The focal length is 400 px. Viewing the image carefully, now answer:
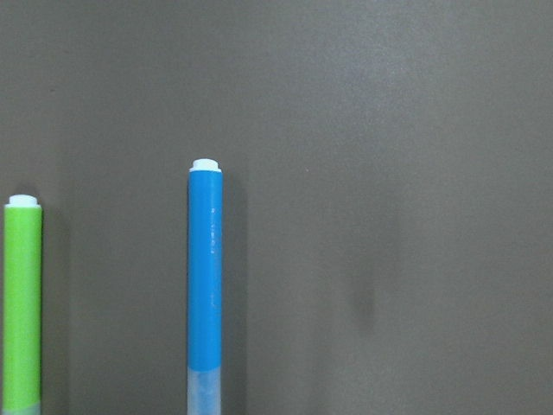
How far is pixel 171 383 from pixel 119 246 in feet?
0.23

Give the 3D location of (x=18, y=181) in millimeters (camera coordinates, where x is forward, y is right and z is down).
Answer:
(198, -129, -12)

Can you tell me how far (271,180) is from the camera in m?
0.20

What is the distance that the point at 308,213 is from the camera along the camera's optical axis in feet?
0.65

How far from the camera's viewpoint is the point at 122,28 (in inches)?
8.02

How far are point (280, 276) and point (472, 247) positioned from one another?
0.318 ft

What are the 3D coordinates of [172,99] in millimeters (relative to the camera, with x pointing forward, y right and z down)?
(202, -53, -54)

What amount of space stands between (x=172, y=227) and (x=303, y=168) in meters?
0.07

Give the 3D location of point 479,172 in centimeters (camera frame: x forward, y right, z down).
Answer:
(20.1, 10.2, -1.7)

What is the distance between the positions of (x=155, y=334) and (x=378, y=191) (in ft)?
0.43

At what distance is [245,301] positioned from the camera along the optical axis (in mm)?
196

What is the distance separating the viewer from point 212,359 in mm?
184

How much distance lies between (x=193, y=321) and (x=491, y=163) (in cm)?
16.6

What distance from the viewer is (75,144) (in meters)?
0.20

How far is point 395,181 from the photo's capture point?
201 mm

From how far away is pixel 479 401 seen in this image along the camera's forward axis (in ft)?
0.64

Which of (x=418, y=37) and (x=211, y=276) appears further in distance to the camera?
(x=418, y=37)

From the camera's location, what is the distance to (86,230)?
19.7 centimetres

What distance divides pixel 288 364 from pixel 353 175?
0.10 meters
